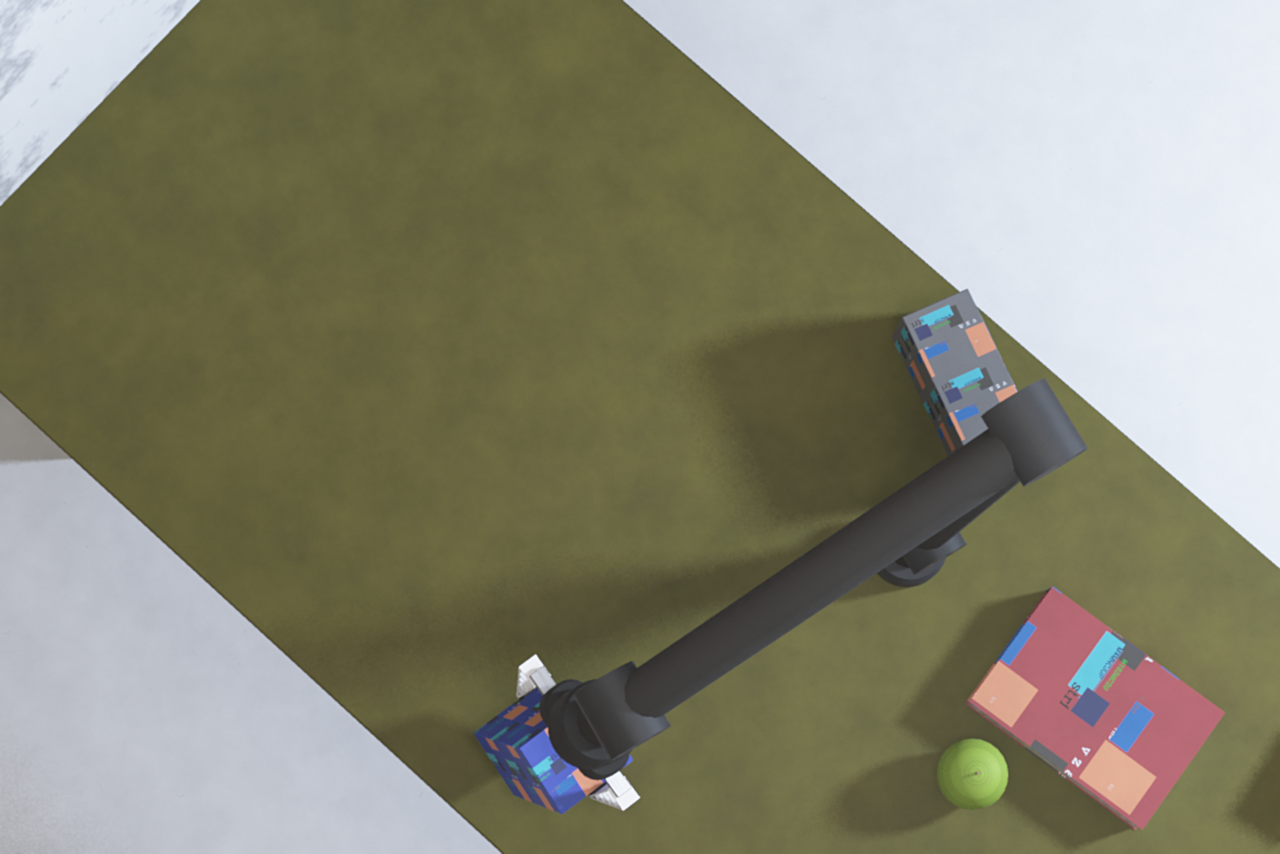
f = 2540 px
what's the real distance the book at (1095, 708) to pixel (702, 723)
35 cm

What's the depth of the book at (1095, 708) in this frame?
225 cm

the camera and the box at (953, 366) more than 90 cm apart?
yes

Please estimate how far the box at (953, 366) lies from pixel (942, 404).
3 cm

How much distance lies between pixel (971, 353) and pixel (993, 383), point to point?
3 cm

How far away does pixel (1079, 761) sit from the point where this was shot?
224 cm

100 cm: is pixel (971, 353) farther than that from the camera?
yes

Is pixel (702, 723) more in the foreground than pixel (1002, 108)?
yes

